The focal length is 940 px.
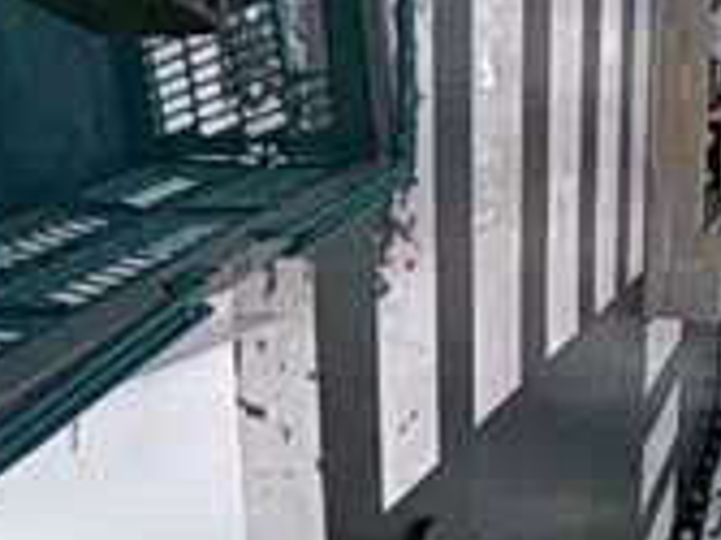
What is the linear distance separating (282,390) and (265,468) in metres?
0.174

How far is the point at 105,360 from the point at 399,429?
8.126 feet

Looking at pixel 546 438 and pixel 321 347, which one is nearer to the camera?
pixel 321 347

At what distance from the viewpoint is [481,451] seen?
3.392 meters

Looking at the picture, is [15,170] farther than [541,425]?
No

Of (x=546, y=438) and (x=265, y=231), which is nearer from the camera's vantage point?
(x=265, y=231)

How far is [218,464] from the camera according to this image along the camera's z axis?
2.070ft

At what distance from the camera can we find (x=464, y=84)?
9.975ft

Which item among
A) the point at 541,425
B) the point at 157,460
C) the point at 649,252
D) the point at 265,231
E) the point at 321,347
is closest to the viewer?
the point at 265,231

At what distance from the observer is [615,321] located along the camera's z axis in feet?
18.019

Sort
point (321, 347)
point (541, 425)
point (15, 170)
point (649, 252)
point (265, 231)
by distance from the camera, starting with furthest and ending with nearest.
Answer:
point (649, 252) > point (541, 425) > point (321, 347) > point (15, 170) > point (265, 231)

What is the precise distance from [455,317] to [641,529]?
4685mm

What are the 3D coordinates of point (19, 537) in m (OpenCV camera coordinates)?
(-0.159, 0.130, 0.491)

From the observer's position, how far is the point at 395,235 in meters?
2.641

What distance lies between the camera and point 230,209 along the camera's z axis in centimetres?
44.3

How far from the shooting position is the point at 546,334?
4100 millimetres

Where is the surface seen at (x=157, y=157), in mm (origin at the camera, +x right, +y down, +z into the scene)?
(-103, -59, 537)

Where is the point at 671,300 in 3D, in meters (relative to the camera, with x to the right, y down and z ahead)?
(2.233, 0.216, 6.483)

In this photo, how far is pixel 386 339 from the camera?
2619 mm

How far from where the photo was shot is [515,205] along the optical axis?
3.606m

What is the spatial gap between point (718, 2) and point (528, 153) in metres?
5.748

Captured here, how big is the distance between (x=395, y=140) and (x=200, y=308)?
0.574 feet

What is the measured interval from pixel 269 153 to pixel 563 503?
4.373 m
